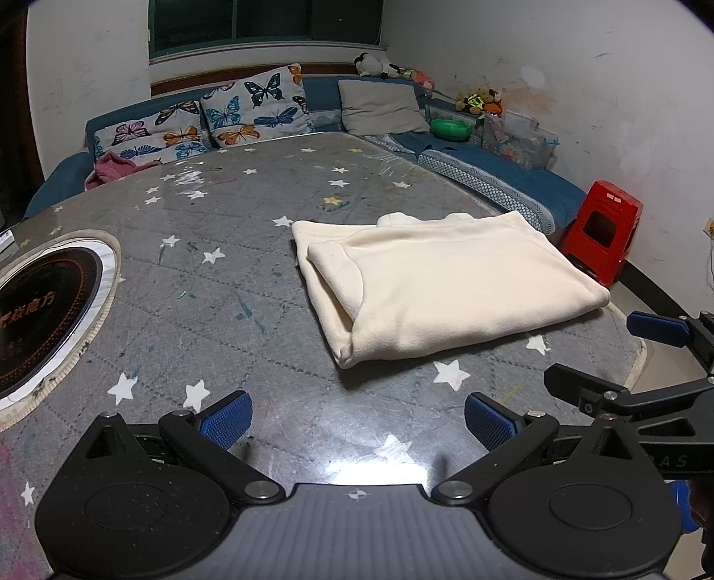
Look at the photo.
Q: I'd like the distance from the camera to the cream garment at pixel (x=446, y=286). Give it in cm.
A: It's roughly 24.1cm from the lens.
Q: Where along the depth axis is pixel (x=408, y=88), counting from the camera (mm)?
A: Maybe 2011mm.
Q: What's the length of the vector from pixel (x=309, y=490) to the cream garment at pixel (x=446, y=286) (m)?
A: Approximately 0.203m.
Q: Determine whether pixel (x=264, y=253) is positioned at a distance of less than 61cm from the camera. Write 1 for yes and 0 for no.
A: 1
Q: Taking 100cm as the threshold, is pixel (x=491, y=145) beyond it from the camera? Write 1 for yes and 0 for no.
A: 1
